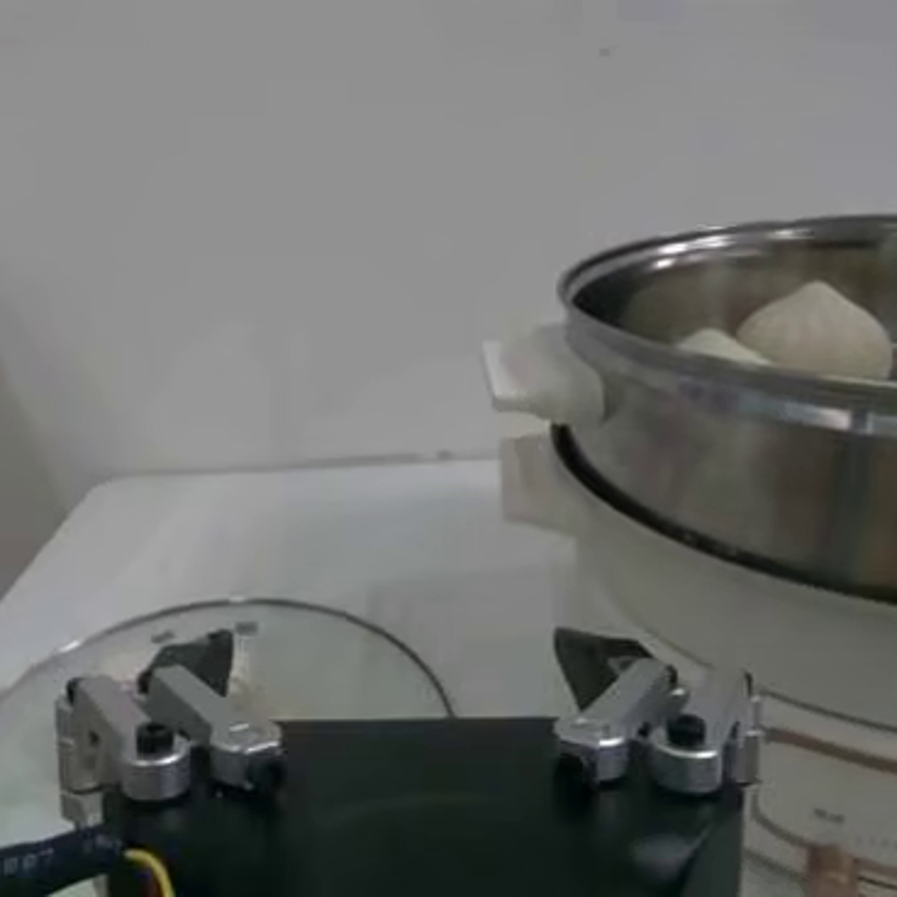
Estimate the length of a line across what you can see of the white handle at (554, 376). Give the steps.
Physical size ≈ 4.4 cm
Opposite edges: (488, 387), (594, 371)
Apparent size = √((594 − 488)² + (387 − 371)²) = 107 px
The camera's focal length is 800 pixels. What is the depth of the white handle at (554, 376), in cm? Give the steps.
Depth = focal length × physical size ÷ apparent size = 800 × 4.4 ÷ 107 = 32.9 cm
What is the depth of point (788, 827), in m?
0.31
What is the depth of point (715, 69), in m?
0.58
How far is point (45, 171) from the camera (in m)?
0.66
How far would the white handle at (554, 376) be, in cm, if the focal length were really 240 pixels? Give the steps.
Depth = focal length × physical size ÷ apparent size = 240 × 4.4 ÷ 107 = 9.9 cm
